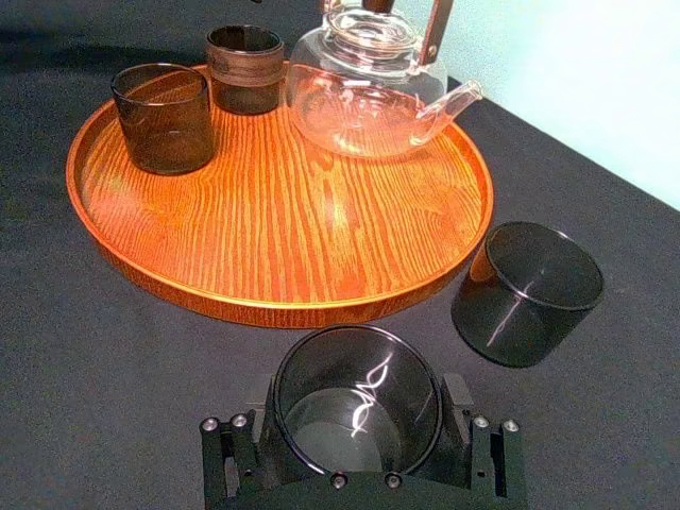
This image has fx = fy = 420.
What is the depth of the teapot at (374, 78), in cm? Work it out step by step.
True size ≈ 13.6 cm
Opposite edges: (286, 81), (446, 77)
Apparent size = √((446 - 286)² + (81 - 77)²) = 160 px
Depth = focal length × true size / apparent size = 420 × 13.6 / 160 = 35.7 cm
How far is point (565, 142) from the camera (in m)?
0.46
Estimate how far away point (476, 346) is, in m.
0.25
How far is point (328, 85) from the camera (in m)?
0.34
